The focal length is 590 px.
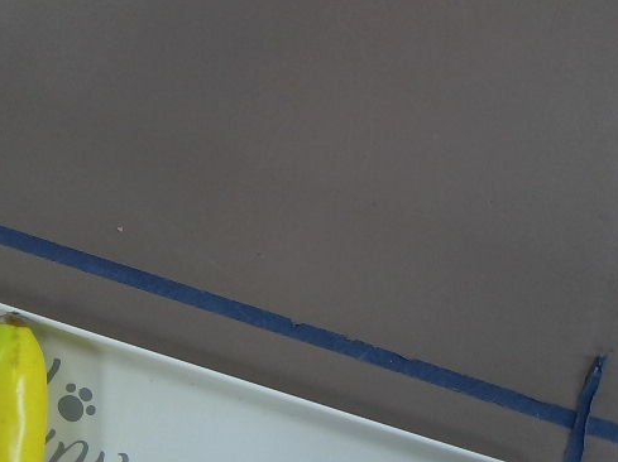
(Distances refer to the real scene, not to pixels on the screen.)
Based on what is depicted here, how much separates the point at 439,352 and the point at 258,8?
0.228 metres

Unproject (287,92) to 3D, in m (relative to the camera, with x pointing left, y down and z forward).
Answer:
(0.013, -0.081, 0.348)

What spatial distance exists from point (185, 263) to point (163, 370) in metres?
0.059

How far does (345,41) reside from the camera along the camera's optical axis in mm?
356

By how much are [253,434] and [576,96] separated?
27.3 centimetres

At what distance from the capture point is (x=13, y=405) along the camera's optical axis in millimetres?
272

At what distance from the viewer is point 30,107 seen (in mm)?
337

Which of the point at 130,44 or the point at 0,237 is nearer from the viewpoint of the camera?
the point at 0,237

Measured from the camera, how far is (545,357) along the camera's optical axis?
32.7 cm

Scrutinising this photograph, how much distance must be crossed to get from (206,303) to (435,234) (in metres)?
0.135

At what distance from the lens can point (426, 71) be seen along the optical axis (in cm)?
35.5

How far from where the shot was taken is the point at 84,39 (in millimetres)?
347

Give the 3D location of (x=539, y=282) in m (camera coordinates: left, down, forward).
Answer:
(-0.130, 0.029, 0.335)

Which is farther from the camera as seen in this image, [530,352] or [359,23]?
[359,23]

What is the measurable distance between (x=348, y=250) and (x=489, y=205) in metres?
0.087

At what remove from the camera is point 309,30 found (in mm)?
356

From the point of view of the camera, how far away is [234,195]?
0.335 m

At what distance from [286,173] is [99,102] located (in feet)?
0.380

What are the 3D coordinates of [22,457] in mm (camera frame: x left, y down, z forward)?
(134, 106, 269)

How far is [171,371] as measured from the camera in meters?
0.310
